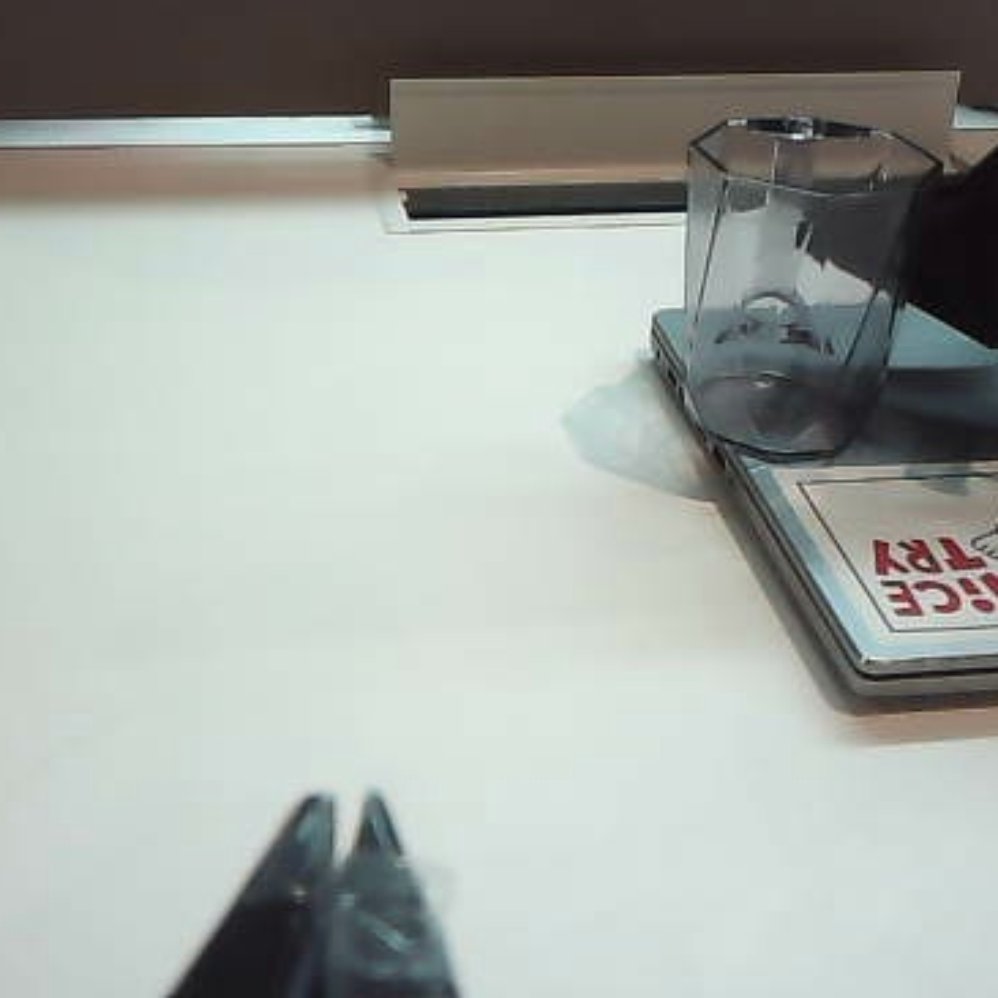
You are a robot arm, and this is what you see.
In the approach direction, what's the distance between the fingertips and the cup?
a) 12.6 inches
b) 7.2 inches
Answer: a) 12.6 inches
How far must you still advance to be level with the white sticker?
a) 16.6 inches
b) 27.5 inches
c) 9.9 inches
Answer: c) 9.9 inches
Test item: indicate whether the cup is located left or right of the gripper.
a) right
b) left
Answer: a) right
